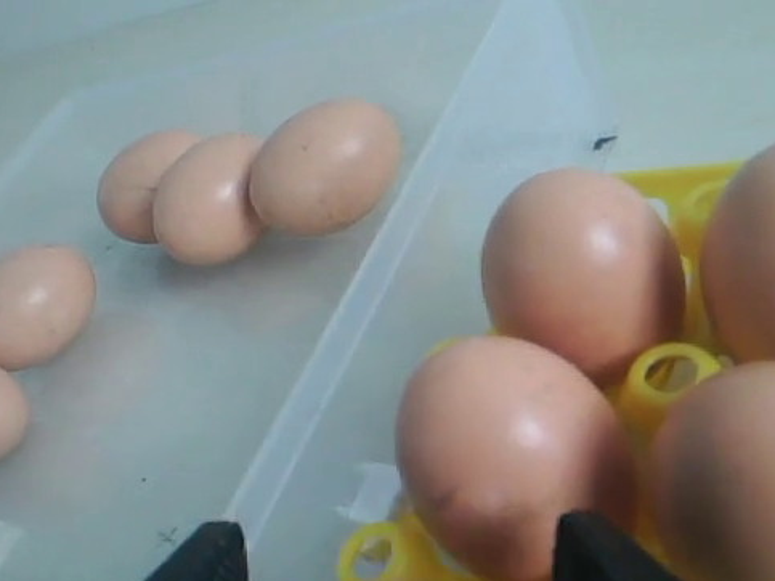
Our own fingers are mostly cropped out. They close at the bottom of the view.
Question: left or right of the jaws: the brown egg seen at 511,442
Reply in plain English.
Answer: To grasp the brown egg seen at 511,442, the jaws have to slide right.

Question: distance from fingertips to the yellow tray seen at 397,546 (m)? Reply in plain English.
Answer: The yellow tray seen at 397,546 lies roughly 0.033 m from the fingertips.

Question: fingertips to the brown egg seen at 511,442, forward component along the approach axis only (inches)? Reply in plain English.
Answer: In the gripper's forward direction, the gap from the tips to the brown egg seen at 511,442 measures 0.5 in.

